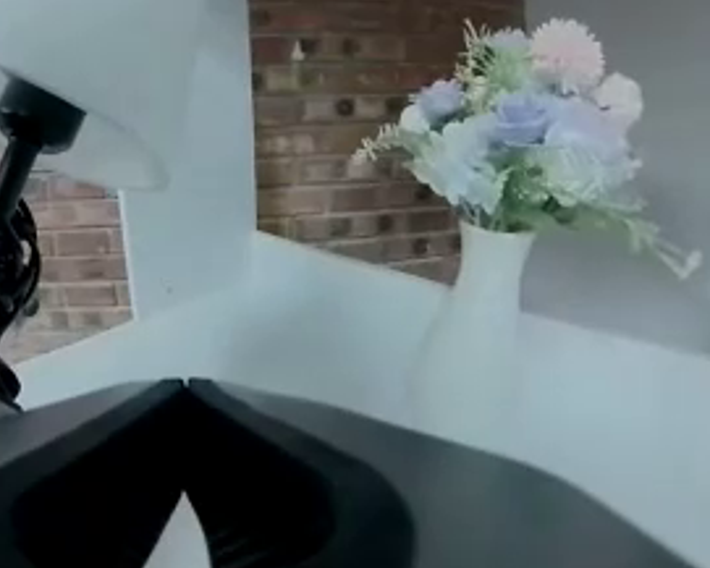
Is there a flower vase in view?
Answer:
Yes
What distance separates pixel x=472, y=338 from the camera? Give it in m. No need to be exact. Just the number.
Answer:
0.35
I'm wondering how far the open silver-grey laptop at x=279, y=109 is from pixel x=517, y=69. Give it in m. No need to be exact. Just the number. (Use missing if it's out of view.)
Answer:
missing
